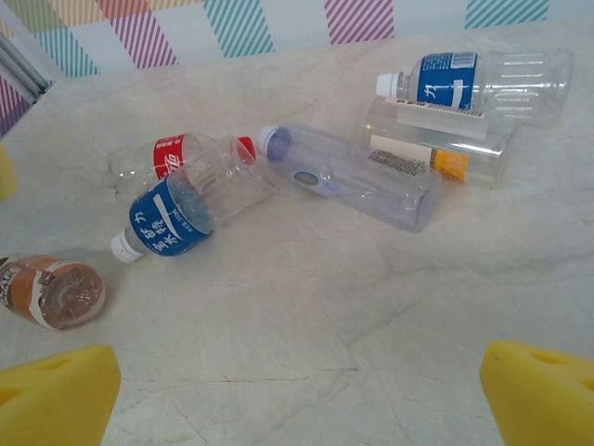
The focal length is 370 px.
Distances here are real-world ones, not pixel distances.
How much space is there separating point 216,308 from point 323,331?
96 mm

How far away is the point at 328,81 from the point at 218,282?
0.289 metres

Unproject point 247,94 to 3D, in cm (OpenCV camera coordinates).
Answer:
(-6.1, -17.4, 48.8)

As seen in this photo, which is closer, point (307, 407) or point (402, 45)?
point (307, 407)

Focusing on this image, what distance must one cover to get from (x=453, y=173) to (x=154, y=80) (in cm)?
49.1

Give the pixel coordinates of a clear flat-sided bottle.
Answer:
[357, 181]

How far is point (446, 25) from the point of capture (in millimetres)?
464

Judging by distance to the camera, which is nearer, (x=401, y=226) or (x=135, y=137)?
(x=401, y=226)

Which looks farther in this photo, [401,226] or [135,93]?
[135,93]

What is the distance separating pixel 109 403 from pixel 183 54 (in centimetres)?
60.9

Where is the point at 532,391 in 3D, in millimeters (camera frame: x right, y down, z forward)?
(50, 35, 75)

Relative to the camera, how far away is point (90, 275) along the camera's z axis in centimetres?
31.7

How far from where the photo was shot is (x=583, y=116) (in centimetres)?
32.9

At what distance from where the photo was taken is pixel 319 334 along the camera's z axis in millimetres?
277

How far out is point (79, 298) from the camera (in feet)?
1.019

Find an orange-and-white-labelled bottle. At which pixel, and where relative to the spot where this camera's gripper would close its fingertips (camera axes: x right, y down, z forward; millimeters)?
[436,139], offset (116, -104, 205)

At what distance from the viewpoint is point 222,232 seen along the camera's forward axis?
1.181 feet

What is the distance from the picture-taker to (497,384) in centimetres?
8.7

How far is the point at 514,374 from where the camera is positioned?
81 mm
